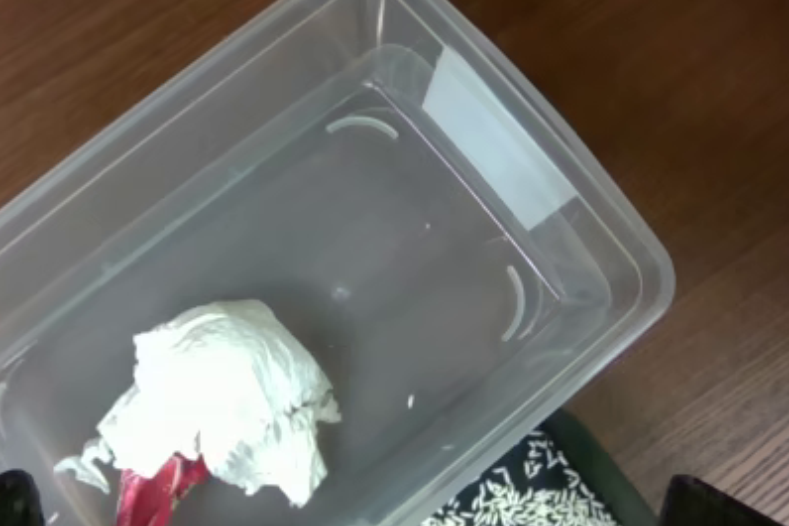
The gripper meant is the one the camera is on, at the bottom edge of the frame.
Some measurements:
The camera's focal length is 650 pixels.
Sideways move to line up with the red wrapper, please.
Left: 3.7 inches
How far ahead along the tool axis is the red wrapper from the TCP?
6.1 inches
